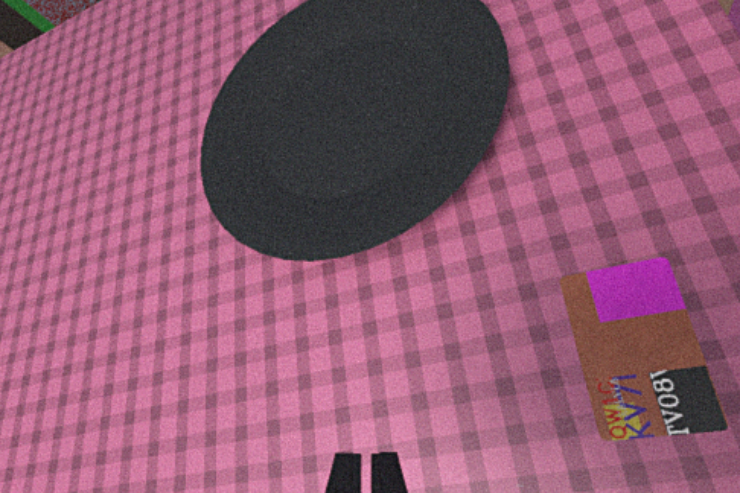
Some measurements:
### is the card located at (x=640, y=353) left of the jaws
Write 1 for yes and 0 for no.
0

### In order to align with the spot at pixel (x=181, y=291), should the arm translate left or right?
left

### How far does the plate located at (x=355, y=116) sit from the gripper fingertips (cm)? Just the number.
28.4

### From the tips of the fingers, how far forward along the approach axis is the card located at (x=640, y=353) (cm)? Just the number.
10.7

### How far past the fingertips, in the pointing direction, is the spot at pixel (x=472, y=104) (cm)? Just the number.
20.7

